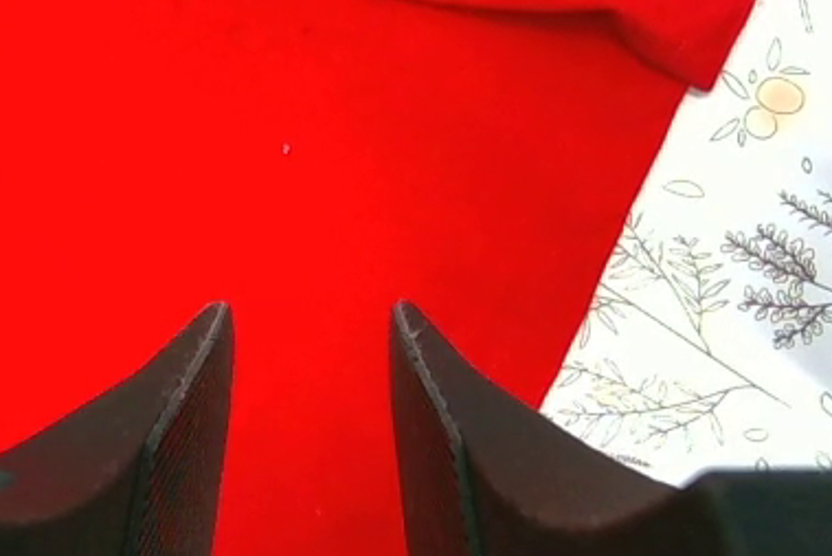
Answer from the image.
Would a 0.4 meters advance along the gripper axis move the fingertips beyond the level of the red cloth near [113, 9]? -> Yep
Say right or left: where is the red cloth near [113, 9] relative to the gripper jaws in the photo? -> Left
